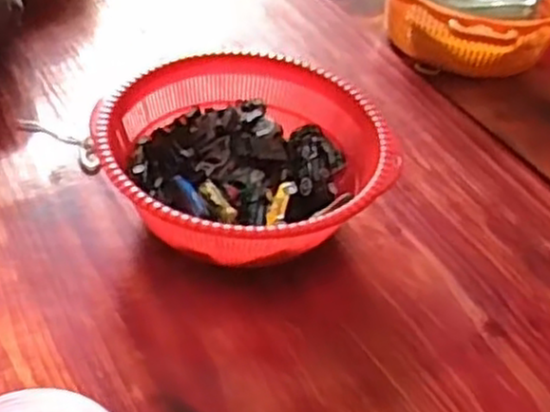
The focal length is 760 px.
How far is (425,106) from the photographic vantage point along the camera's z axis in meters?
0.82

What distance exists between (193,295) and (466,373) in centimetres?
21.7

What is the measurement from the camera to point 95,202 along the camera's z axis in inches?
26.47

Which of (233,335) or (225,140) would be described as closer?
(233,335)

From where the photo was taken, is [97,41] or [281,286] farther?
[97,41]

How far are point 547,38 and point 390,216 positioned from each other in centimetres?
32.8

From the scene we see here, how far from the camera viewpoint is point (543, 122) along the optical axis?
0.82 metres

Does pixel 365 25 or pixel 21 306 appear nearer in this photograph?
pixel 21 306

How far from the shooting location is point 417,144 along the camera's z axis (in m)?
0.78

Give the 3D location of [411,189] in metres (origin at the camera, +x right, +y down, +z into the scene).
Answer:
(0.124, -0.014, 0.717)

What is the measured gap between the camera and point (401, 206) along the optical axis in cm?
70.7

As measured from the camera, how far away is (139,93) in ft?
2.16

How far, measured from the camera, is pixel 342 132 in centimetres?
69.0

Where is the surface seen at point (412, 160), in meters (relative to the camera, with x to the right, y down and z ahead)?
(0.131, -0.042, 0.757)

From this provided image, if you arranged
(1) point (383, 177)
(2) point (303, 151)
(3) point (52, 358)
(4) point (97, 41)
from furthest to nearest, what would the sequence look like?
(4) point (97, 41), (2) point (303, 151), (1) point (383, 177), (3) point (52, 358)

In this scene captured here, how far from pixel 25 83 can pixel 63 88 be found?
40 millimetres

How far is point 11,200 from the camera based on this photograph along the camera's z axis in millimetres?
662

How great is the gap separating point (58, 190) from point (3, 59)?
19.4cm

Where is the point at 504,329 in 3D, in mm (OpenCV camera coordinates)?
(181, 99, 617)

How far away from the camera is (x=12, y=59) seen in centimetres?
81.9

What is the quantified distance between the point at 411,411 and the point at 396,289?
11.7 centimetres

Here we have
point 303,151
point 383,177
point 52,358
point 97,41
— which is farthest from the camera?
point 97,41

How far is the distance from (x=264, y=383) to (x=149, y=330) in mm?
99
